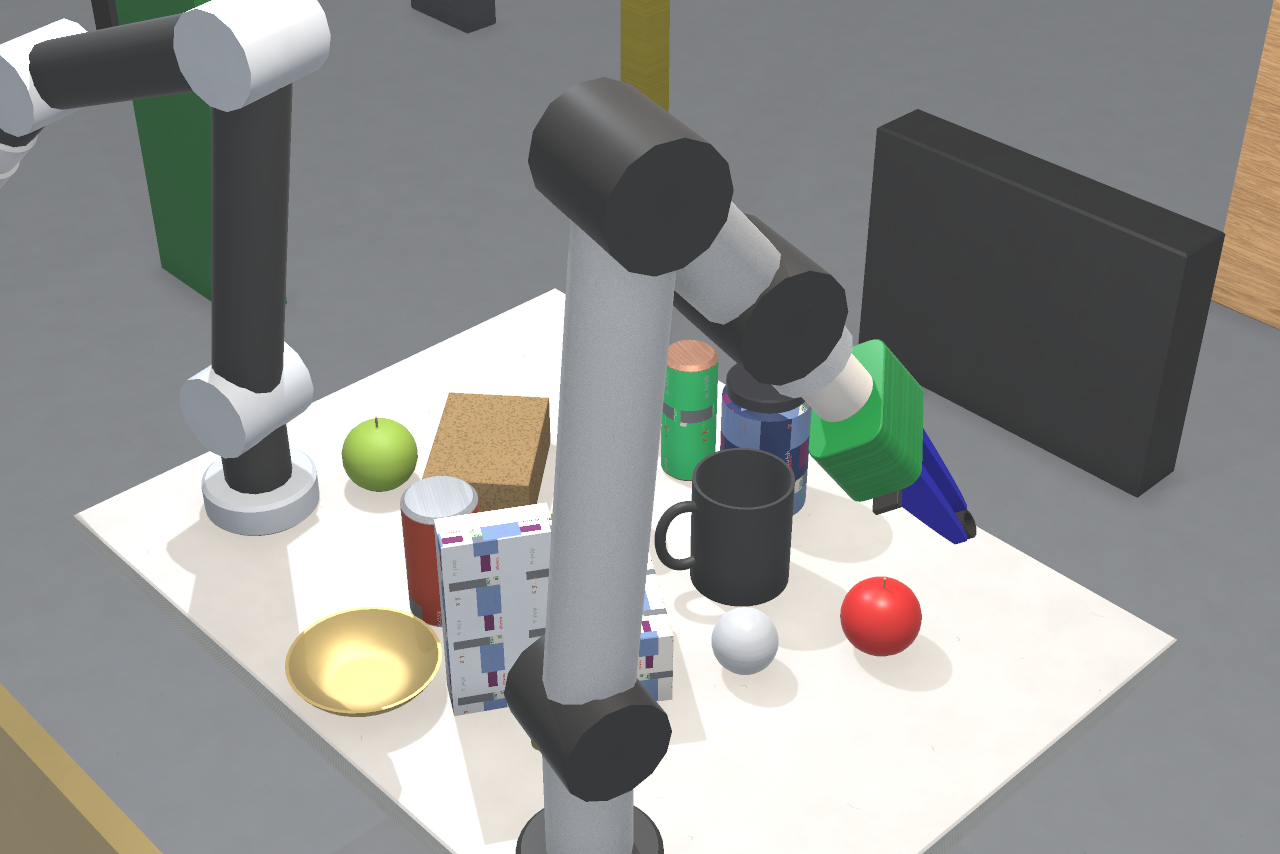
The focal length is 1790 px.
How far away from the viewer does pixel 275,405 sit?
1.61 meters
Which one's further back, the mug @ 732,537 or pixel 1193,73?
Pixel 1193,73
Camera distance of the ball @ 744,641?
1.48 meters
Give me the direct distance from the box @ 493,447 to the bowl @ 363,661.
0.26 meters
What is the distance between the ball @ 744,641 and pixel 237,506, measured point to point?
0.50 meters
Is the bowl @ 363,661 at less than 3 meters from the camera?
Yes
